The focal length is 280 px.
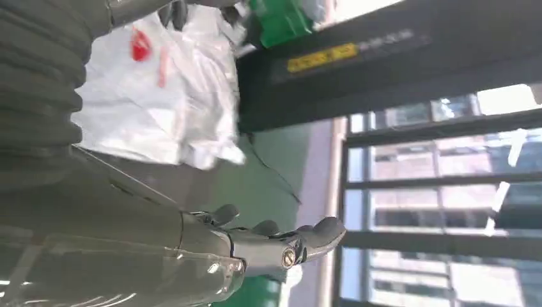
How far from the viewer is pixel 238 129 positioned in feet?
1.342

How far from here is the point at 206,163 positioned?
1.287 ft

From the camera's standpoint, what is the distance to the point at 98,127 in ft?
0.882

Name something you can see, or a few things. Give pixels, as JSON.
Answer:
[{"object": "parcel", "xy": [160, 103]}]

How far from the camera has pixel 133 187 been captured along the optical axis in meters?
0.301

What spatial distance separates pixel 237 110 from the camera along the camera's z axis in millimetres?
408

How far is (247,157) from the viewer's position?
1.787ft

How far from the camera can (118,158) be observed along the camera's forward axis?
0.946 ft

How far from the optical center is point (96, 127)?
0.267 meters
